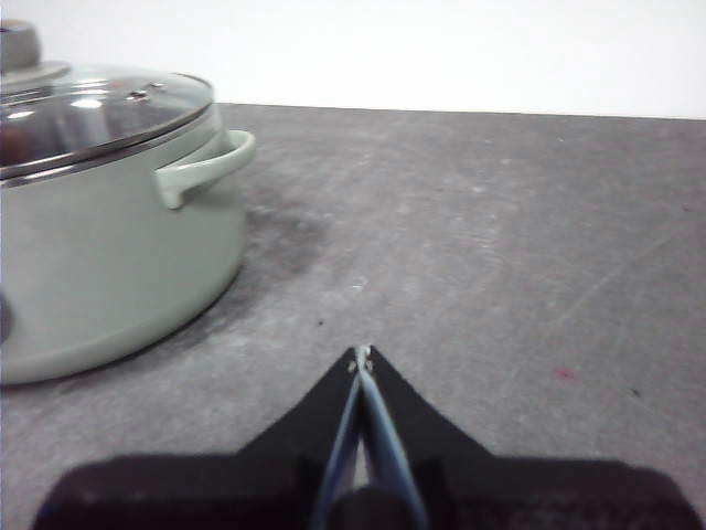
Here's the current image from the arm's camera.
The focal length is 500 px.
Input: Which is the far one, the spot at <314, 476> or the spot at <206, 325>? Reply in plain English.
Output: Ranking the spot at <314, 476> and the spot at <206, 325> by depth, the farther comes out as the spot at <206, 325>.
Input: Give the depth of the spot at <681, 464> relative to the camera. In millimetres, please. Reply in plain English.
Output: The estimated depth of the spot at <681, 464> from the camera is 237 millimetres.
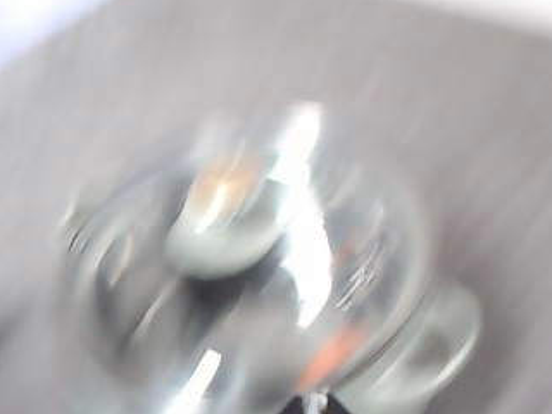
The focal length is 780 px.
Input: Which is the far one, the spot at <476, 180> or the spot at <387, 376>? Reply in plain English.
Output: Ranking the spot at <476, 180> and the spot at <387, 376> by depth, the farther comes out as the spot at <476, 180>.
Input: Give the depth of the spot at <144, 71> relative to the camera. In millimetres, please. Reply in plain English.
Output: The estimated depth of the spot at <144, 71> from the camera is 926 millimetres.
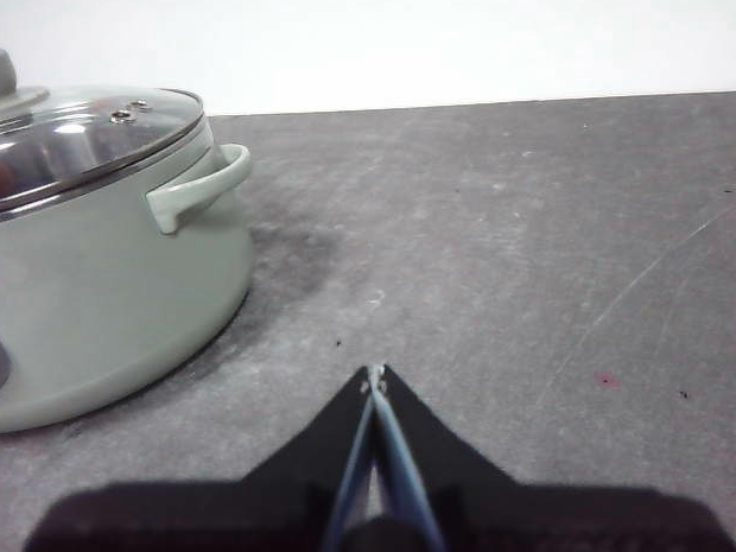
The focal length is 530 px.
Input: Which is the far one, the spot at <578, 332> or the spot at <455, 449>? Reply in plain English.
Output: Ranking the spot at <578, 332> and the spot at <455, 449> by depth, the farther comes out as the spot at <578, 332>.
Input: Give the depth of the spot at <493, 254> relative to the camera. In millimetres, please. Reply in plain English.
Output: The estimated depth of the spot at <493, 254> from the camera is 407 millimetres.
